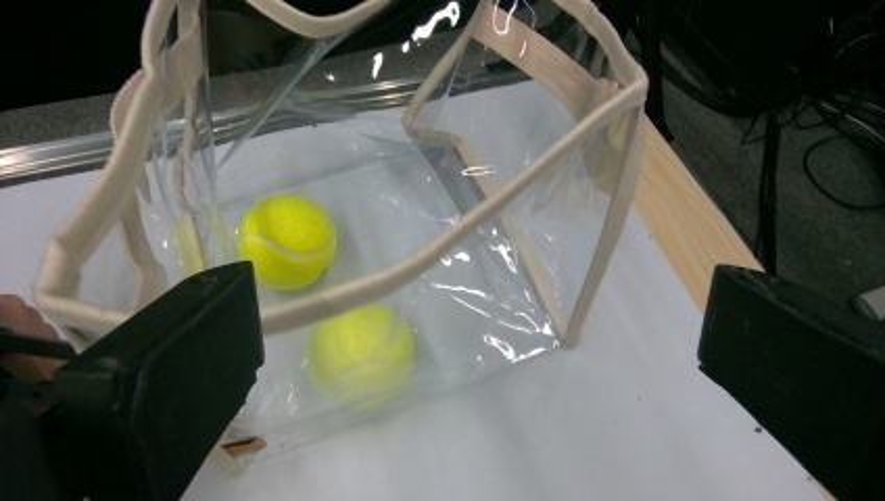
For the fuzzy yellow-green tennis ball near (286, 239), the width is 6 centimetres.
Going straight from the fuzzy yellow-green tennis ball near (286, 239) to the bag near (318, 124) covers 15 centimetres.
In camera coordinates, the bag near (318, 124) has a depth of 41 centimetres.
The z-distance from the camera to the fuzzy yellow-green tennis ball near (286, 239) is 30 centimetres.
